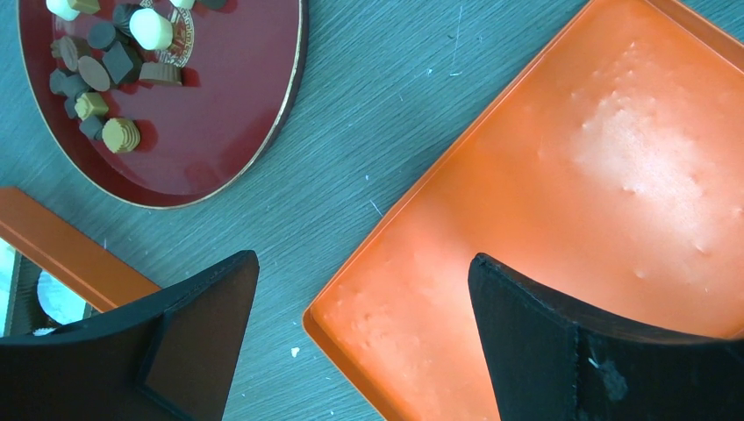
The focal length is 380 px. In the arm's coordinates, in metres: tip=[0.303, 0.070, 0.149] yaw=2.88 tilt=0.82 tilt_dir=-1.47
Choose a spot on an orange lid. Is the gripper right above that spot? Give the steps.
Orange lid: pixel (570, 219)
Where the gripper would land: (431, 218)
Offset right in the picture ~ 0.092 m
Offset up in the picture ~ 0.003 m
Picture right, in the arm's axes = (cos(yaw), sin(yaw)) = (cos(2.88), sin(2.88)) = (-0.966, 0.259)
Picture up, in the arm's axes = (-sin(yaw), cos(yaw)) = (-0.259, -0.966)
Move = offset right * picture right + offset up * picture up = 0.092 * (-0.966, 0.259) + 0.003 * (-0.259, -0.966) = (-0.090, 0.021) m
Target = tip + move = (0.303, 0.070) + (-0.090, 0.021) = (0.213, 0.091) m
Length of the move = sqrt((-0.090)**2 + 0.021**2) = 0.092 m
Lined up (within 0.02 m)? 0.092 >= 0.02, so no
